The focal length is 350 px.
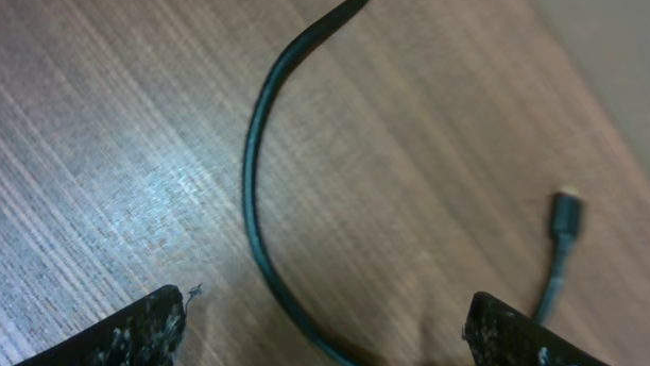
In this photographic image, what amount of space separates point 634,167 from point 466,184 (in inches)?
4.49

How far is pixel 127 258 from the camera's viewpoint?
11.9cm

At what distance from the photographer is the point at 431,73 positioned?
0.553 feet

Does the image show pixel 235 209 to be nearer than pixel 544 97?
Yes

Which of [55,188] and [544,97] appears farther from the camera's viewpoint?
[544,97]

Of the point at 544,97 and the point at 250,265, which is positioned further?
the point at 544,97

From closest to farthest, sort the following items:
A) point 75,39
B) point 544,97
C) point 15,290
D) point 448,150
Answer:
point 15,290 < point 75,39 < point 448,150 < point 544,97

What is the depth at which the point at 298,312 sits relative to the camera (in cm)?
12.9

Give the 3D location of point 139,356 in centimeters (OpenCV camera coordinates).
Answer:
(-4.1, 3.9, 7.7)

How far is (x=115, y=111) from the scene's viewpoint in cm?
12.8

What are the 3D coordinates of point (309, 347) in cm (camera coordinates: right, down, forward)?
(-0.6, 6.1, 12.8)

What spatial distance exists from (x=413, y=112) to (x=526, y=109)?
68mm

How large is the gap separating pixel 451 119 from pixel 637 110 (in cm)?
10.7

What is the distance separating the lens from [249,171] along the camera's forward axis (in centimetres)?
13.4

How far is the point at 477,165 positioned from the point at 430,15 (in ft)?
0.266

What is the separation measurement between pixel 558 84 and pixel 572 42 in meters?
0.024

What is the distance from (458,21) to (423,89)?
49 millimetres

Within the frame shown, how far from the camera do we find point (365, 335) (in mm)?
134

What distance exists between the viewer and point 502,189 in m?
0.165

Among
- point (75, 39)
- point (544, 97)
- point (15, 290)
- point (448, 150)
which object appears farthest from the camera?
point (544, 97)

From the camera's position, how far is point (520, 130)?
0.576ft

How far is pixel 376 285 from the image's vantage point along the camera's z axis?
0.139 meters

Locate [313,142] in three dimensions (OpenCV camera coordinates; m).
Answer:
(-0.005, -0.017, 0.145)
